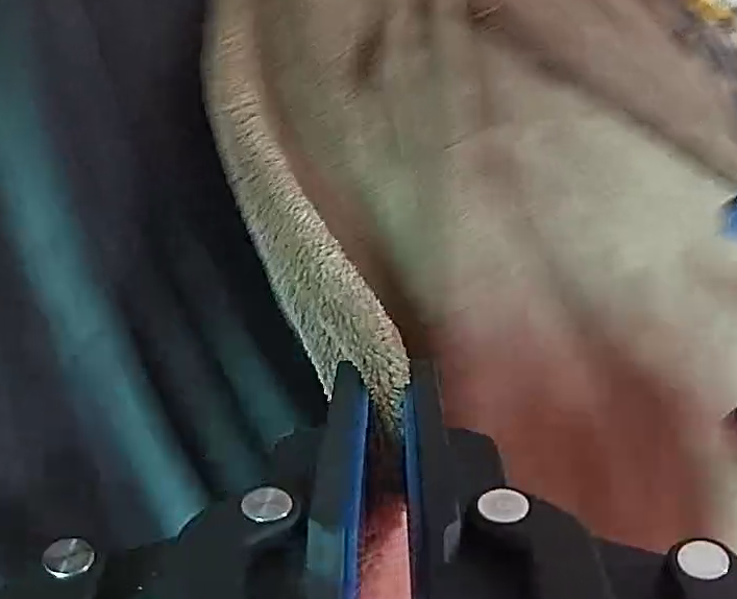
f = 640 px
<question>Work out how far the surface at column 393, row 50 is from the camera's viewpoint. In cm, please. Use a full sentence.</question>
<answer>The surface at column 393, row 50 appears at a camera distance of 25.2 cm.</answer>
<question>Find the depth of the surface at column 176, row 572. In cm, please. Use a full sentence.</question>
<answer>From where the picture was taken, the surface at column 176, row 572 is about 7.2 cm away.</answer>
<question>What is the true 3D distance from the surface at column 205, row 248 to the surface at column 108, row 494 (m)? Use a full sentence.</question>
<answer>The straight-line distance between the surface at column 205, row 248 and the surface at column 108, row 494 is 0.078 m.</answer>
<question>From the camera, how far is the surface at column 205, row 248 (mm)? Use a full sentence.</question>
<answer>The estimated depth of the surface at column 205, row 248 from the camera is 188 mm.</answer>
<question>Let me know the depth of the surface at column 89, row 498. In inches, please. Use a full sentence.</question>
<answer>The surface at column 89, row 498 appears at a camera distance of 5.7 in.</answer>
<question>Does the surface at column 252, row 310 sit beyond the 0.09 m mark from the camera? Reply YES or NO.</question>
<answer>YES.</answer>
